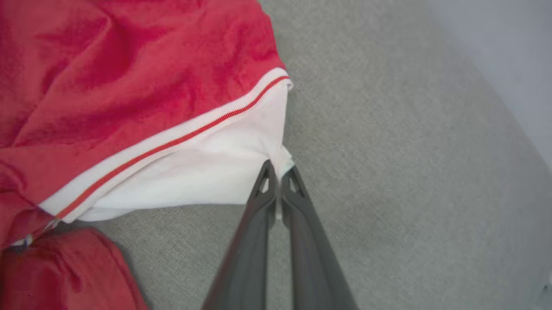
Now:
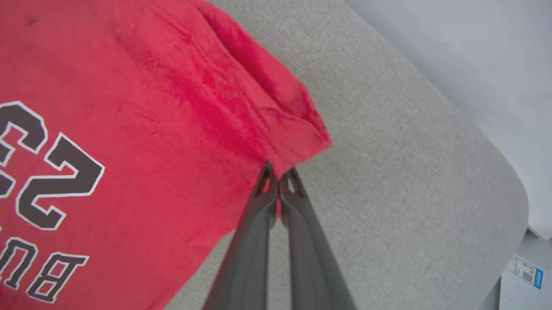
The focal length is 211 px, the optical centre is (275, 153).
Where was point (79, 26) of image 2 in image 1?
out of view
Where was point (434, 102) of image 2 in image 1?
[488, 74]
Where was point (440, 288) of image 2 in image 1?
[499, 274]
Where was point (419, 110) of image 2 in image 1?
[478, 76]
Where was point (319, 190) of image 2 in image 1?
[395, 120]
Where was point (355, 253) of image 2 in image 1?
[424, 203]
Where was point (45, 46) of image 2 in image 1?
out of view
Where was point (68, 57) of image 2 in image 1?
out of view
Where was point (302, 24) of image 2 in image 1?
out of view
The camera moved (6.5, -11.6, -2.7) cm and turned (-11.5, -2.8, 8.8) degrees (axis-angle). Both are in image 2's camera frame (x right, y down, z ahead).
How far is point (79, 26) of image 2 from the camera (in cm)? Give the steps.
In image 1: out of view, so can't triangulate
Depth ≈ 15.2 cm
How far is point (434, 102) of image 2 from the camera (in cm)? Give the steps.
In image 1: (488, 74)
Lens distortion: too large to triangulate
Depth ≈ 21.8 cm
